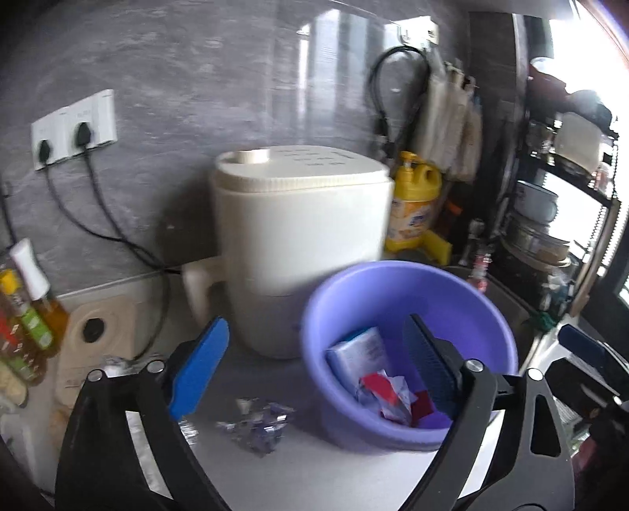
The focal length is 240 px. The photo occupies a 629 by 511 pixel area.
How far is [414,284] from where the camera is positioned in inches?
10.15

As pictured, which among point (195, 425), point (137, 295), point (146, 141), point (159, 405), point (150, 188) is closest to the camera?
point (159, 405)

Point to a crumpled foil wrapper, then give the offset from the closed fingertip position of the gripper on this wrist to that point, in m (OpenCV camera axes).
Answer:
(258, 427), offset (-0.058, 0.149, 0.071)

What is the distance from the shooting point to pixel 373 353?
0.854 feet

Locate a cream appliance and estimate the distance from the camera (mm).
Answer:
(303, 244), 221 mm

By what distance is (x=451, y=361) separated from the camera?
0.232ft

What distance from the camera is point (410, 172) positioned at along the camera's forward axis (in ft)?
1.550

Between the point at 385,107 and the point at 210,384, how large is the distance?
1.927 feet

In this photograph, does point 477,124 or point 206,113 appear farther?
point 477,124

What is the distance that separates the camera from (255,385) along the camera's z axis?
0.931 feet

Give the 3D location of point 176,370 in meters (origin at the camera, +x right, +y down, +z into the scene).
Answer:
(-0.048, 0.041, 0.067)

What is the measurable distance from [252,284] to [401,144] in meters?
0.458

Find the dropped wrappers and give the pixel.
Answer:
[383,395]

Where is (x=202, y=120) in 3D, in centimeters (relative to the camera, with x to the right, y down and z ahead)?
(-17.2, -20.3, 30.5)

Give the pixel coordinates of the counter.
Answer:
[315,480]

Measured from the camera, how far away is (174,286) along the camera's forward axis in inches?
15.95

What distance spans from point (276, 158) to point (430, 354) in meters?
0.248

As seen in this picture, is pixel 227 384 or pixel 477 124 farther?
pixel 477 124

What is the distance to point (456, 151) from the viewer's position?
1.536 feet

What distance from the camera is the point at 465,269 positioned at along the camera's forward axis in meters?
0.521

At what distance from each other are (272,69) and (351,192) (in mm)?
277
